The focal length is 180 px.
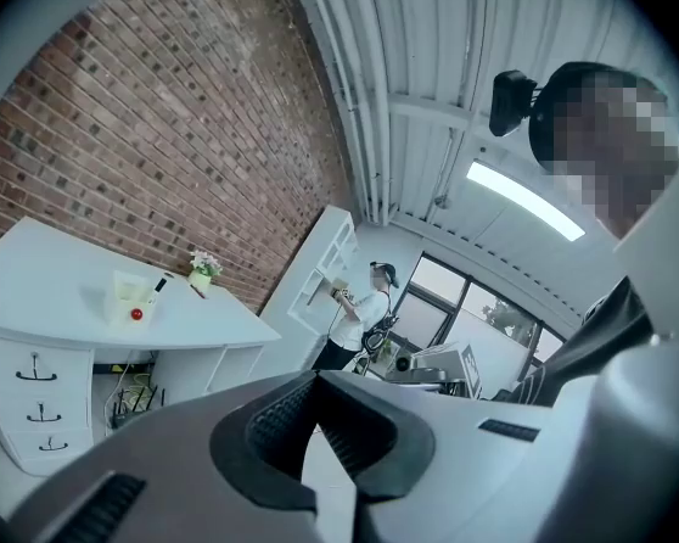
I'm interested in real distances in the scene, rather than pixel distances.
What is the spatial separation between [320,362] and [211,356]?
1.165 m

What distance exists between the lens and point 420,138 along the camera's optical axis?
164.2cm

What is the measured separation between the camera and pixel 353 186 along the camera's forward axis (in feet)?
7.728

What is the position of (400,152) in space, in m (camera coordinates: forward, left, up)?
(1.935, -0.741, 1.396)

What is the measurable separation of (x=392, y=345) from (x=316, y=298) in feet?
4.932

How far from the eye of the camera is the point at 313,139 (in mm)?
1320

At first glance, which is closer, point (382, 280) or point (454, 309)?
point (382, 280)

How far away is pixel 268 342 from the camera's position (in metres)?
0.861

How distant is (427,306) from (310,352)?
2237 mm

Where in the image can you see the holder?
(129, 296)

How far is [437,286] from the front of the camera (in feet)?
9.750

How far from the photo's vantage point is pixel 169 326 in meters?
0.411

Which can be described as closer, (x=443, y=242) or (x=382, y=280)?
(x=382, y=280)

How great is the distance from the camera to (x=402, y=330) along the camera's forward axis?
9.553ft

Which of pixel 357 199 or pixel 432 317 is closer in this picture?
pixel 357 199

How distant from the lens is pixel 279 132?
1.014m

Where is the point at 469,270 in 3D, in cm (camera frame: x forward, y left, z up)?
(283.4, -221.5, 2.9)

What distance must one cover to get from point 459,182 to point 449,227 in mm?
986
